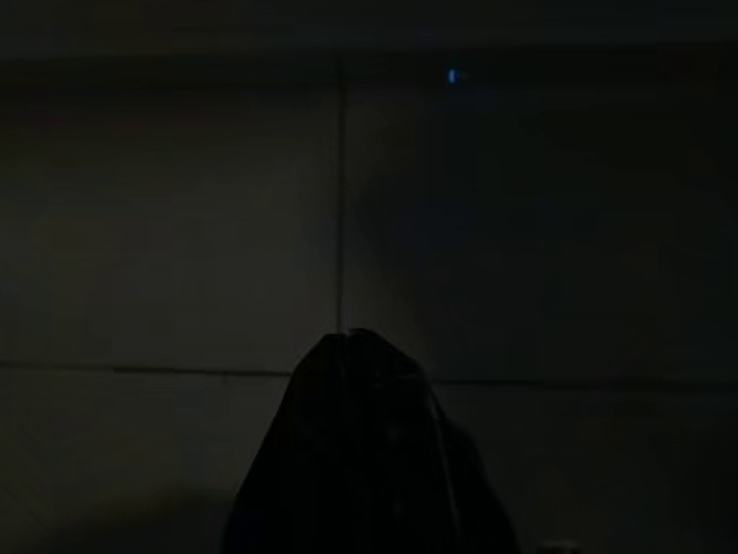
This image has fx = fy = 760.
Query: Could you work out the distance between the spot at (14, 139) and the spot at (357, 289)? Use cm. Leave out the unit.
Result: 41
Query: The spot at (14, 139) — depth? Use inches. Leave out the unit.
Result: 31
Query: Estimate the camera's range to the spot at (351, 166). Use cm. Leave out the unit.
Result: 72
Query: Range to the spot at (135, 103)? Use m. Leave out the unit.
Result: 0.78
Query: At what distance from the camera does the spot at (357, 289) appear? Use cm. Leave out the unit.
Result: 70
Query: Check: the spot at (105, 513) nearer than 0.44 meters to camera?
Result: No.
